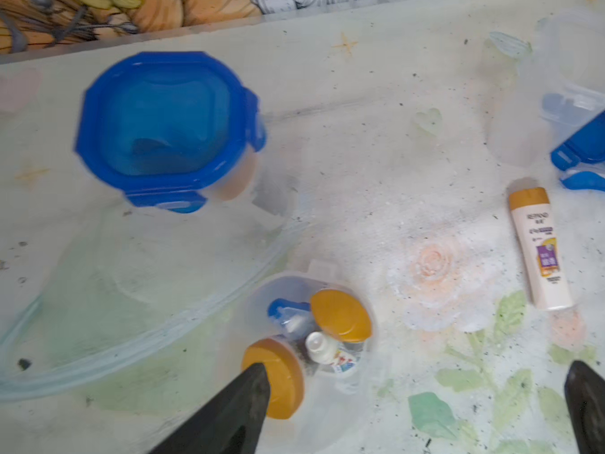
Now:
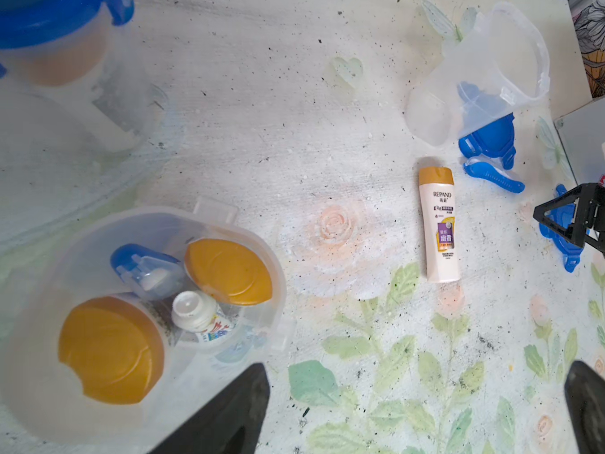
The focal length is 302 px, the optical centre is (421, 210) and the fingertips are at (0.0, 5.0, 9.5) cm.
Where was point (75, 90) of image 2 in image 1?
[242, 197]
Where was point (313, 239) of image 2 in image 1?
[415, 277]
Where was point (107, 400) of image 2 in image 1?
[272, 415]
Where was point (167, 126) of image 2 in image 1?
[301, 203]
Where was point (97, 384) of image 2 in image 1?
[266, 403]
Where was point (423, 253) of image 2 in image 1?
[527, 280]
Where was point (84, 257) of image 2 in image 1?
[251, 311]
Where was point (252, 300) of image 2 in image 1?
[357, 338]
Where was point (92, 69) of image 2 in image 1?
[250, 181]
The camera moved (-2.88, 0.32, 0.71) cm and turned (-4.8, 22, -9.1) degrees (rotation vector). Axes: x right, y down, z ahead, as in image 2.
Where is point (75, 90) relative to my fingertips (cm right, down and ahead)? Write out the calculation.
Match in image 1: (242, 197)
Lens distortion: small
Without the rotation = (242, 197) rotated by (4.8, -22, 9.1) degrees = (31, 108)
Disparity in x = 31 - 75 = -44 px
Pixels from centre = 31 - 421 = -390 px
Depth = (focal length * move right - pixels from centre * move ahead) / disparity = (302 * (-2.88) - (-390) * 0.71) / (-44) = (-869.76 - (-276.9)) / (-44) = -592.86 / (-44) = 13.5 cm
Right of the camera ~ -15.5 cm
Down from the camera ~ -5.1 cm
From the fingertips = (right, down, depth) - fingertips = (-15.5, -5.1, 13.5) - (0.0, 5.0, 9.5) = (-15.5, -10.1, 4.0) cm
Would closing now pinch that exact spot? no
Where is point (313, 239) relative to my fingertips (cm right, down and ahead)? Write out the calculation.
Match in image 1: (415, 277)
Lens distortion: small
Without the rotation = (415, 277) rotated by (4.8, -22, 9.1) degrees = (284, 244)
Disparity in x = 284 - 313 = -29 px
Pixels from centre = 284 - 421 = -137 px
Depth = (focal length * move right - pixels from centre * move ahead) / disparity = (302 * (-2.88) - (-137) * 0.71) / (-29) = (-869.76 - (-97.27)) / (-29) = -772.49 / (-29) = 26.6 cm
Right of the camera ~ -9.5 cm
Down from the camera ~ 2.3 cm
From the fingertips = (right, down, depth) - fingertips = (-9.5, 2.3, 26.6) - (0.0, 5.0, 9.5) = (-9.5, -2.7, 17.1) cm
Would closing now pinch that exact spot? no
